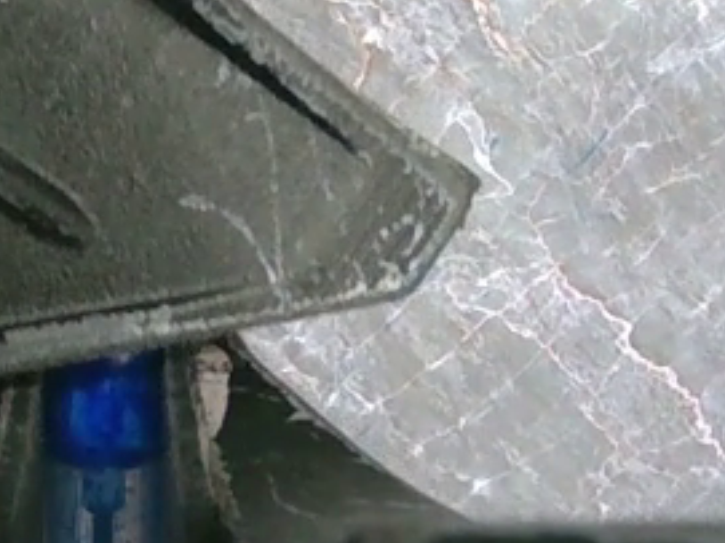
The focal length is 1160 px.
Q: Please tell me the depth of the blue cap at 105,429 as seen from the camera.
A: Approximately 10.7 cm
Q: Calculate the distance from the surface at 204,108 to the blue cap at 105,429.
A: Approximately 3.2 cm
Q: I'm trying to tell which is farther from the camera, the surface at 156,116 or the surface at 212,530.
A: The surface at 156,116
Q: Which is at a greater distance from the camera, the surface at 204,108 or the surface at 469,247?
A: The surface at 469,247
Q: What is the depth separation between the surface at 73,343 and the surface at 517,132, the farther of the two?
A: Approximately 21.3 cm
